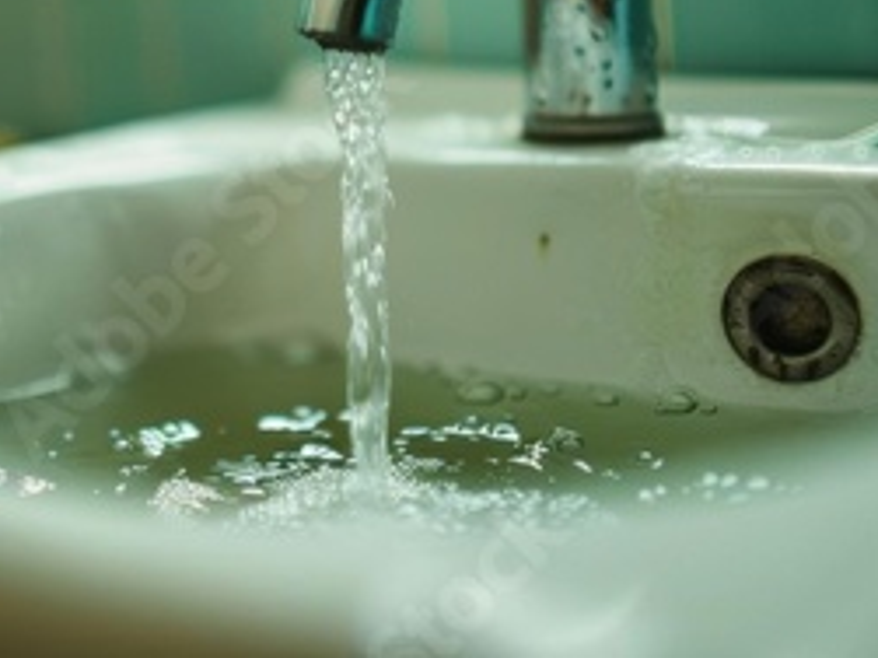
Q: the drain cover @ (x=792, y=316) broader than 2 centimetres
A: Yes.
